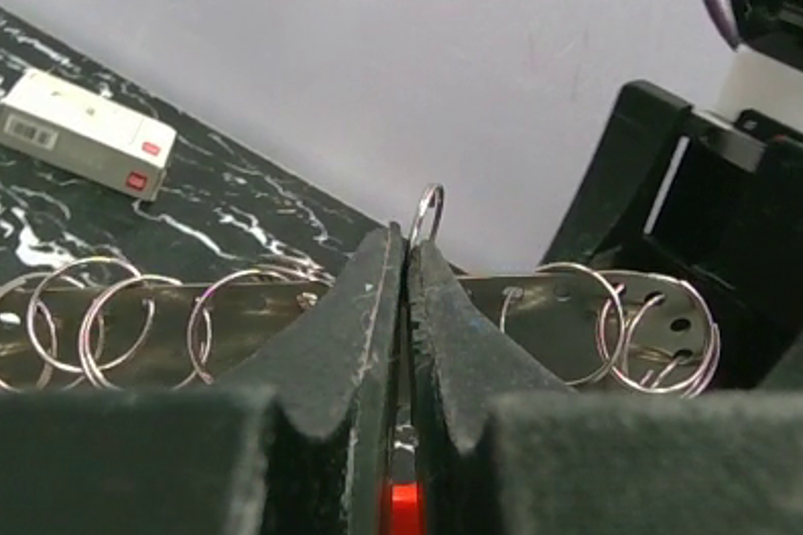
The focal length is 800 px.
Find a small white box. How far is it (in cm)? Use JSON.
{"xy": [53, 121], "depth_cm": 52.6}
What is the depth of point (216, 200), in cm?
60.7
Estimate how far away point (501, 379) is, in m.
0.082
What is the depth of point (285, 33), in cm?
69.7
